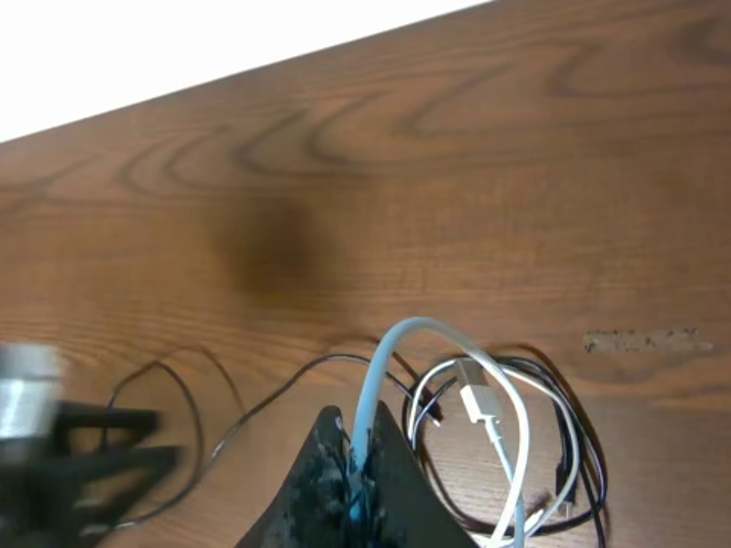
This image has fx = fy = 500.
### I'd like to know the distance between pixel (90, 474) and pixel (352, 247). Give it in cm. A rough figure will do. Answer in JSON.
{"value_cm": 29}

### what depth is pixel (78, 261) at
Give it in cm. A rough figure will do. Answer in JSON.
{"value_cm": 66}

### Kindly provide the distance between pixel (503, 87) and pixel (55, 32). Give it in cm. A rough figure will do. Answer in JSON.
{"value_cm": 45}

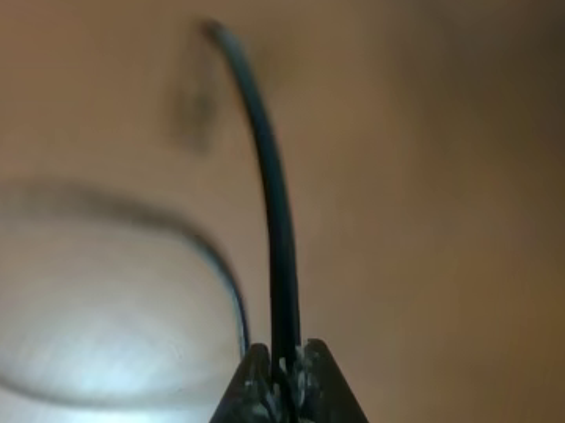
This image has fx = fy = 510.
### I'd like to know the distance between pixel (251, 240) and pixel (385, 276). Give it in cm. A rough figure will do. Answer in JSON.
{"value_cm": 7}

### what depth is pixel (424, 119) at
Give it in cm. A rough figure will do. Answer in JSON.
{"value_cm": 25}

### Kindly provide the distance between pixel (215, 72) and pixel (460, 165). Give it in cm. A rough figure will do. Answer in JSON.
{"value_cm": 13}

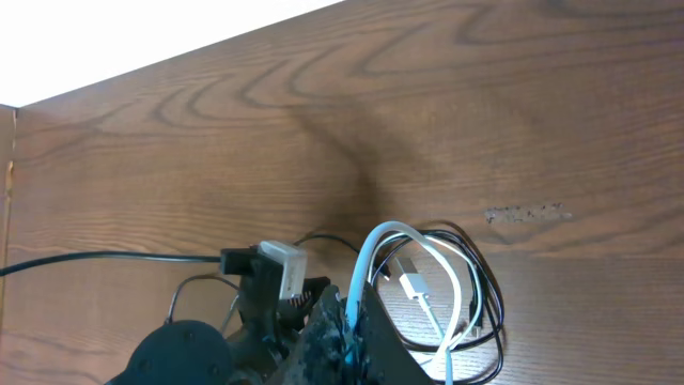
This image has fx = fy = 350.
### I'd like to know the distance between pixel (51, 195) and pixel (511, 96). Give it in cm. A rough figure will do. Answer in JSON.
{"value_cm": 91}

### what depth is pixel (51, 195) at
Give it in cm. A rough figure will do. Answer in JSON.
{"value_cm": 76}

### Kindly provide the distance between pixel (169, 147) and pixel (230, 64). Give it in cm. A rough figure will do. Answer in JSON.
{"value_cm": 18}

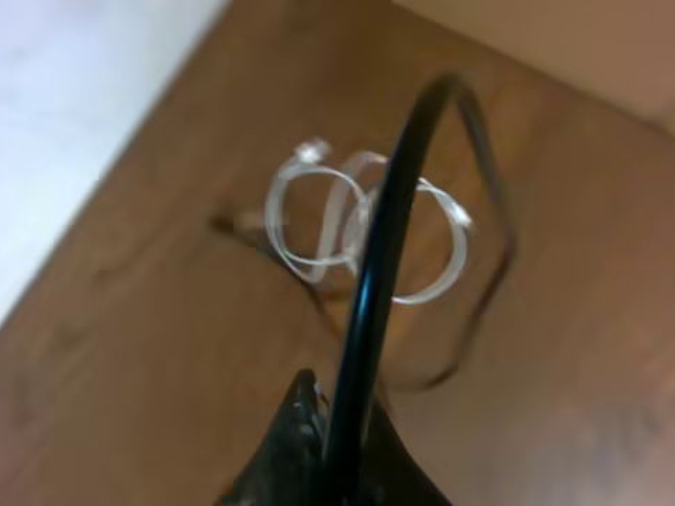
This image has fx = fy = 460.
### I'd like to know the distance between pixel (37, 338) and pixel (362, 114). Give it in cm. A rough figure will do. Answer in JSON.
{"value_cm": 41}

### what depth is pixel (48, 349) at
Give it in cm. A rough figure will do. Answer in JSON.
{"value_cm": 47}

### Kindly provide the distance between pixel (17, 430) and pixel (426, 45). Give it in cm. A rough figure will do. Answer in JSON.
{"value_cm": 56}

